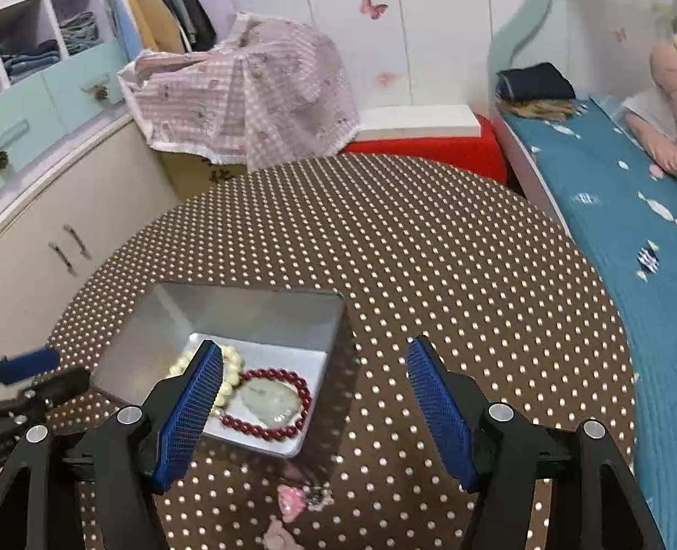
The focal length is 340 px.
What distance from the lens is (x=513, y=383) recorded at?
0.197 meters

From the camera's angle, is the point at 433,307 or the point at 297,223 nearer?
the point at 433,307

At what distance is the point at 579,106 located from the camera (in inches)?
46.64

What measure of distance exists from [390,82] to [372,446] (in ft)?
5.248

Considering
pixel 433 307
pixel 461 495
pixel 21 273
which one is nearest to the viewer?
pixel 461 495

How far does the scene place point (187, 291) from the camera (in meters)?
0.224

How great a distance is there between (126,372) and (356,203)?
0.917 feet

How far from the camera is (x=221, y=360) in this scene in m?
0.112

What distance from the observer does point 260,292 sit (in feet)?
0.670

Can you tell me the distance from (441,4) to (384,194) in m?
1.355

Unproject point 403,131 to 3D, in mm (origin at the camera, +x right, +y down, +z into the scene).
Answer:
(272, -580, 1301)

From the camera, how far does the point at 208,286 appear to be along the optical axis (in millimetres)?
213

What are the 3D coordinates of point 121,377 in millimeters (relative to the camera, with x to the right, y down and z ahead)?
(-144, 71, 190)

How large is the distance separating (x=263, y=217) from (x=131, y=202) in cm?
82.6

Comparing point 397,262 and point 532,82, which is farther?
point 532,82

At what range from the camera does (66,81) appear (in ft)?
2.235

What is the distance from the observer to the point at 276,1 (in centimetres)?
116.7

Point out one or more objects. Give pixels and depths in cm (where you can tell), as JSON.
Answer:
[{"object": "cabinet", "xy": [40, 238], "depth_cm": 62.6}, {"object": "grey metal tin", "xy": [185, 316], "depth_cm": 25.0}, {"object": "red stool", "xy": [429, 152]}, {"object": "red bead bracelet", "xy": [304, 402]}, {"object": "pale round pendant", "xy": [271, 402], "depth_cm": 21.2}, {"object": "cloth-covered box", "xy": [257, 88], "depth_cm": 82.7}]
